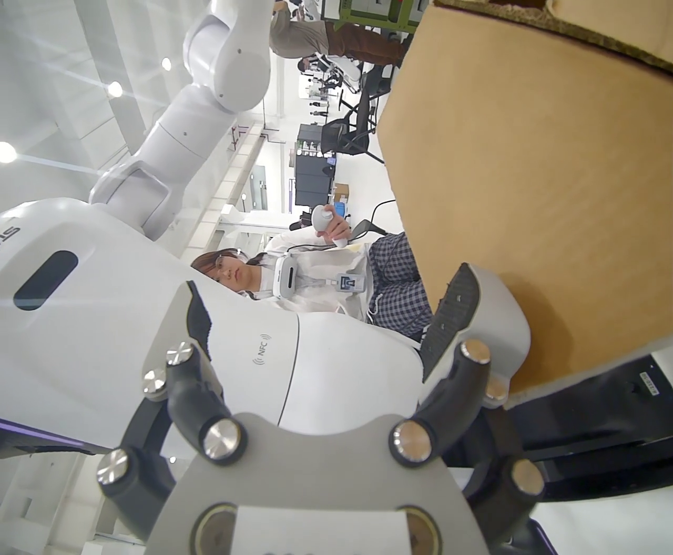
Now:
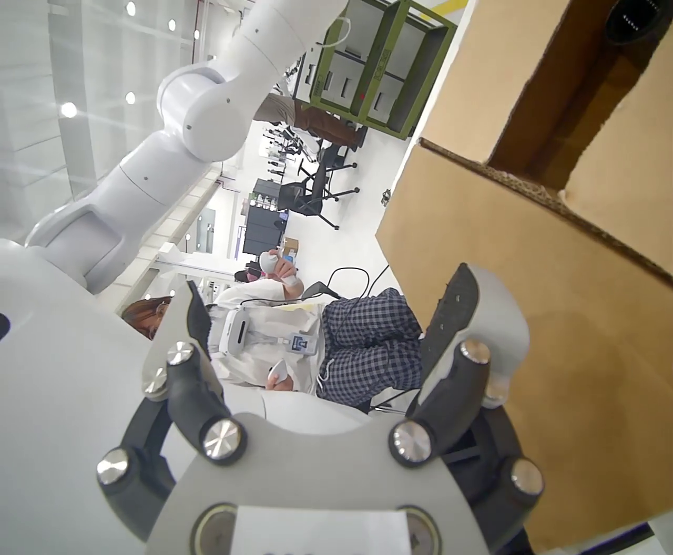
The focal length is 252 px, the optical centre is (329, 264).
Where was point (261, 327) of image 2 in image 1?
[308, 271]
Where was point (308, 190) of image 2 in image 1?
[352, 126]
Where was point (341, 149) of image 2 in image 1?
[386, 69]
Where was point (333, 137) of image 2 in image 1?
[373, 57]
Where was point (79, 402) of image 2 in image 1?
[135, 318]
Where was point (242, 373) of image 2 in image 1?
[297, 314]
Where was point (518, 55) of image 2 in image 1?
out of view
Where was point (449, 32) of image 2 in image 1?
out of view
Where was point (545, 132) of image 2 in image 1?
out of view
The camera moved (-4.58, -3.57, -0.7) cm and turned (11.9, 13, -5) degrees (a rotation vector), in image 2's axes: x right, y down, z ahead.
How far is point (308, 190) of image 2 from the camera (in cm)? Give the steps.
Match in image 1: (352, 126)
Lens distortion: small
Without the rotation = (352, 126) rotated by (-11.9, -13, 5) degrees = (304, 188)
Shift in x = 304 - 308 = -4 px, too small to triangulate
Estimated depth ≈ 280.4 cm
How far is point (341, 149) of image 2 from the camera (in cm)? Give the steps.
Match in image 1: (386, 69)
Lens distortion: too large to triangulate
Estimated depth ≈ 301.2 cm
